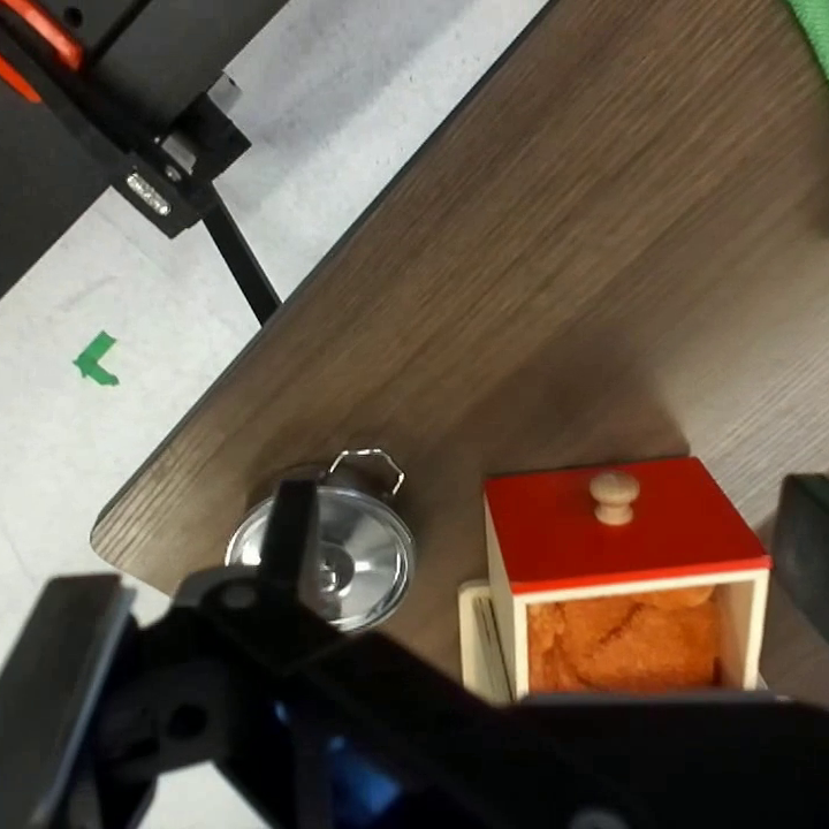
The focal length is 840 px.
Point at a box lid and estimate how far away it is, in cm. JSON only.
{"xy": [687, 537], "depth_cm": 40.1}
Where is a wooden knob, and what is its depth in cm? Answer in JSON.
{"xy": [616, 487], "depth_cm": 41.9}
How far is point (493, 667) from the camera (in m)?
0.475
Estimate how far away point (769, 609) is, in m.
0.527
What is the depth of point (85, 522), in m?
1.390
